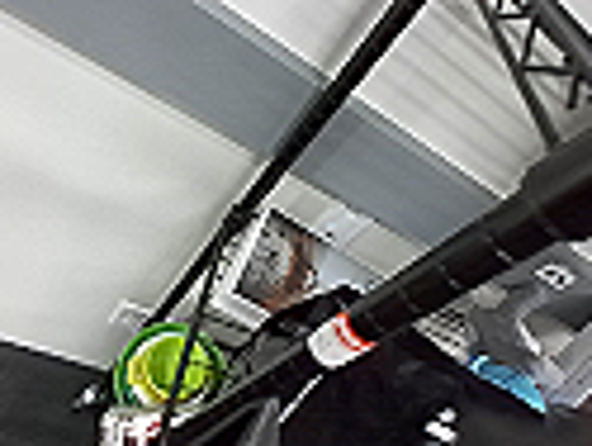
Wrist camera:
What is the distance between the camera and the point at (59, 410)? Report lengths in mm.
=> 1238mm
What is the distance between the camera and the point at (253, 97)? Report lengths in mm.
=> 555mm
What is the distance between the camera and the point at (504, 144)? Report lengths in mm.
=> 575mm
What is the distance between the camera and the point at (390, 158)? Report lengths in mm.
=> 587mm
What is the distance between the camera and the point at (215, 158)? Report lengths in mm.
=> 670mm
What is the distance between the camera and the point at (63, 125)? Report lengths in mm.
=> 670mm
